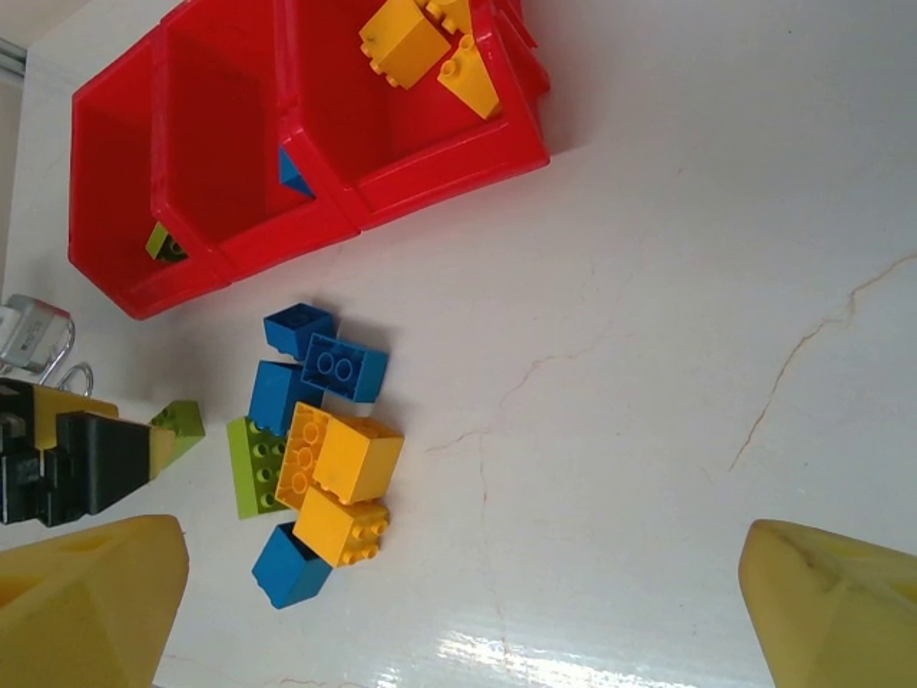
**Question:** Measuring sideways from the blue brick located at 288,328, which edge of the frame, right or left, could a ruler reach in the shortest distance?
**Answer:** left

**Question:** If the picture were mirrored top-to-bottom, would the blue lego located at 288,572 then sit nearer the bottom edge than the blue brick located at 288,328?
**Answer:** no

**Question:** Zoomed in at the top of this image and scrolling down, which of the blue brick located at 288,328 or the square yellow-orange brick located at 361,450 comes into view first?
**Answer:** the blue brick

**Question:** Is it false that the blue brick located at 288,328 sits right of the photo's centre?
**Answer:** yes

